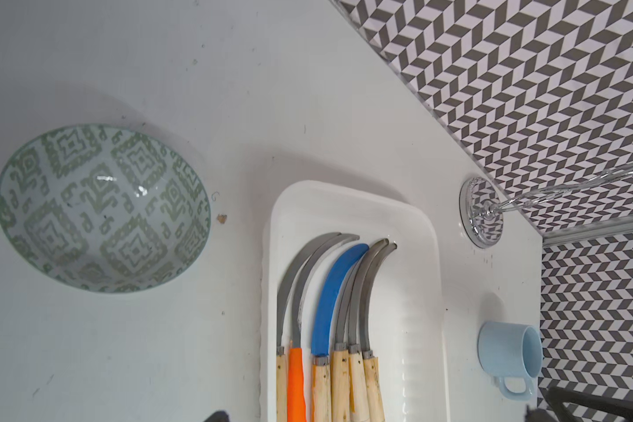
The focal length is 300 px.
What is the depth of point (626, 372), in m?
0.666
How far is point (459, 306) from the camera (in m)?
0.574
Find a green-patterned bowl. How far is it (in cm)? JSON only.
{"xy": [102, 209], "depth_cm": 25.2}
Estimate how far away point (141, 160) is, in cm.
25.8
